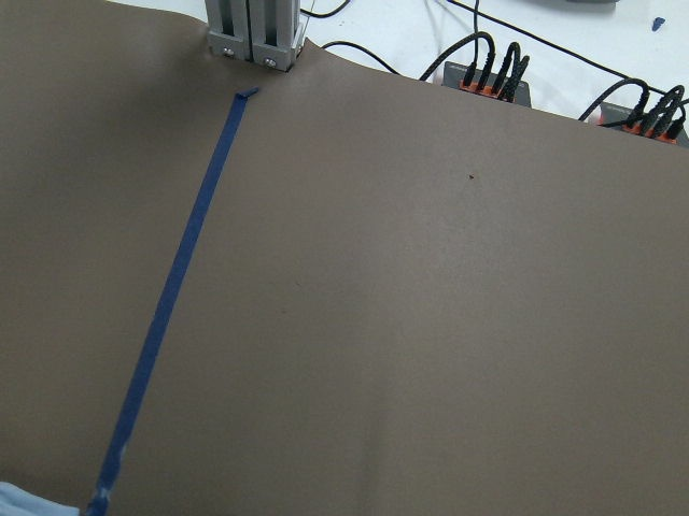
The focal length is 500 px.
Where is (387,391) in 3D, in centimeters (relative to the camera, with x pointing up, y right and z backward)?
(-8.7, 2.6, -31.8)

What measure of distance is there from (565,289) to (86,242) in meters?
0.33

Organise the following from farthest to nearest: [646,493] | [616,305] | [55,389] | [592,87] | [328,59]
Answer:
[592,87]
[328,59]
[616,305]
[646,493]
[55,389]

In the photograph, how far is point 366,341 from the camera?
0.33 meters

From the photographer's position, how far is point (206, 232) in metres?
0.34

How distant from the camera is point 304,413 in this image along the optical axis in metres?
0.31

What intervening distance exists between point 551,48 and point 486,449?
0.48m

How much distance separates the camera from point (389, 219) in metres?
0.36

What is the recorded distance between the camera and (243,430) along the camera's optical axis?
30.0cm

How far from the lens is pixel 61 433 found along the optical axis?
28.7cm

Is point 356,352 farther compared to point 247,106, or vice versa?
point 247,106

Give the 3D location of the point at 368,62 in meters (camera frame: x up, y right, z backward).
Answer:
(0.212, 0.025, -0.543)

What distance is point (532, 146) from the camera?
400 millimetres

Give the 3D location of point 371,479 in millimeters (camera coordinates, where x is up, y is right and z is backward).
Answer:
(-134, 16, -298)

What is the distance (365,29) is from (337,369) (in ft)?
1.34

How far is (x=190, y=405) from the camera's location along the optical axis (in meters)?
0.30

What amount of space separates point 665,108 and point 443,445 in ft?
1.30

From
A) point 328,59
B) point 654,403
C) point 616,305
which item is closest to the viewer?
point 654,403

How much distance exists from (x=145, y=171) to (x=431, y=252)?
211 mm

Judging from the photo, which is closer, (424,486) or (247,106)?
(424,486)

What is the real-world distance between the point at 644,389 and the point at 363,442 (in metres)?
0.20

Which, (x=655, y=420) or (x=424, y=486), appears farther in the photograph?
(x=655, y=420)

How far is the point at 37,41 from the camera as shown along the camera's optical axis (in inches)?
14.92
